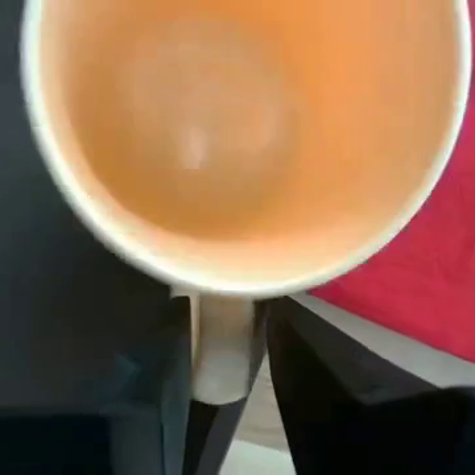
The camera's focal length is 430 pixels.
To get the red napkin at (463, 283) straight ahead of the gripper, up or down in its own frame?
down
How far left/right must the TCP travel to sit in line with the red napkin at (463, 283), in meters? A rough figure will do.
0.11 to the right
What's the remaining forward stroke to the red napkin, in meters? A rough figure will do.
0.07
